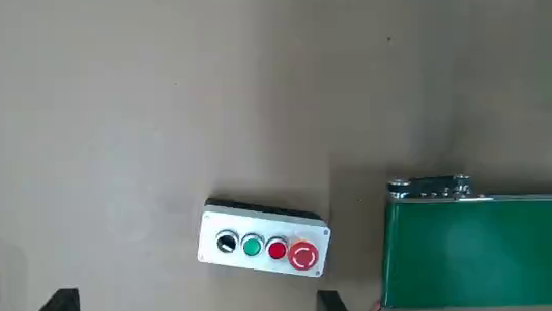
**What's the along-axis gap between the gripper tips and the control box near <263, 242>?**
Roughly 36.3 cm.

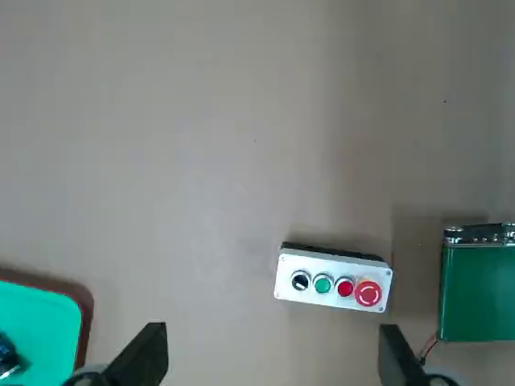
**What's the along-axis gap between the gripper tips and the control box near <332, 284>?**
Roughly 36.4 cm.

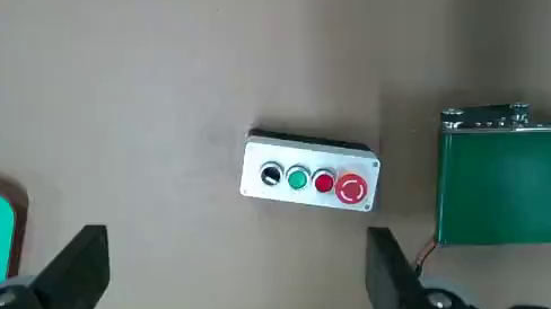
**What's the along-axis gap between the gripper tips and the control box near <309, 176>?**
Roughly 38.2 cm.

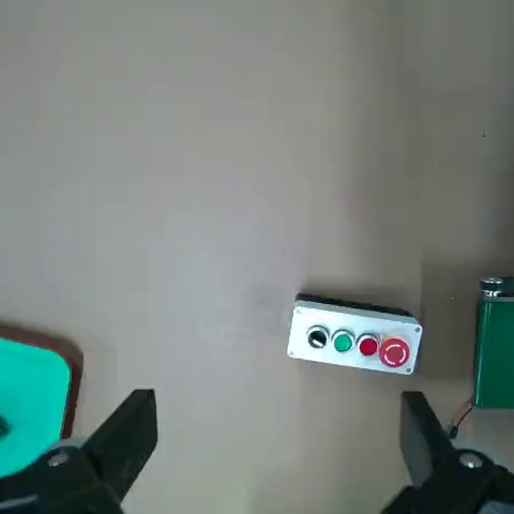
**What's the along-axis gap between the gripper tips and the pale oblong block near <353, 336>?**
Roughly 37.7 cm.

